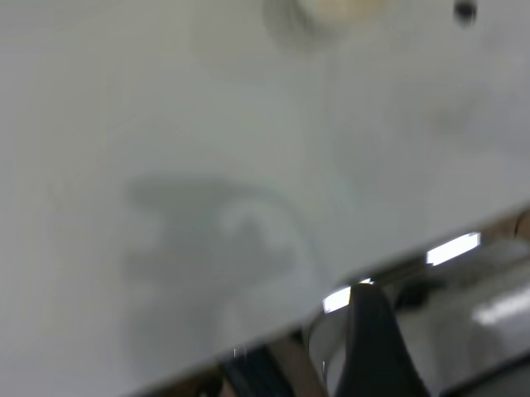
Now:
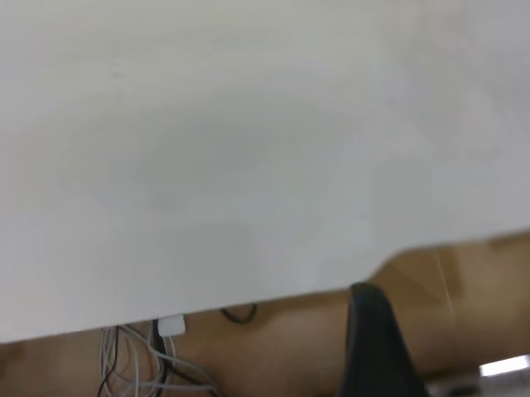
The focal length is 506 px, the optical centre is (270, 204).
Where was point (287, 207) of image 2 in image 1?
[241, 275]
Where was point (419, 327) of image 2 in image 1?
hidden
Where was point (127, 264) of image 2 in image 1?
[117, 360]
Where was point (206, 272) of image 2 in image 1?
[186, 349]
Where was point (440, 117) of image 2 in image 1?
[357, 160]
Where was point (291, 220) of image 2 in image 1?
[246, 286]
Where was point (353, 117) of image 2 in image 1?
[279, 178]
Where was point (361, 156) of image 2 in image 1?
[294, 214]
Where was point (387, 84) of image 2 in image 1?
[304, 139]
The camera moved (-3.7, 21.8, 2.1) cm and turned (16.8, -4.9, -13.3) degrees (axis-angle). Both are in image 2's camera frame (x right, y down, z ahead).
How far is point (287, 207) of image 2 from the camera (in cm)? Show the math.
Match in image 1: (241, 275)
Lens distortion: small
Corrected for the turn = (241, 275) rotated by (-16.8, 4.9, 13.3) degrees = (248, 431)
Disparity in y = 431 - 207 = 224 px
Pixels from centre = 431 - 204 = 227 px
Depth = (focal length * move down - pixels from centre * move ahead) / disparity = (506 * 21.8 - 227 * 2.1) / 224 = (11030.8 - 476.7) / 224 = 10554.1 / 224 = 47.1 cm
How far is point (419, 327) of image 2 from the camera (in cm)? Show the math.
Match in image 1: hidden, so can't triangulate
Estimated depth ~ 135.2 cm
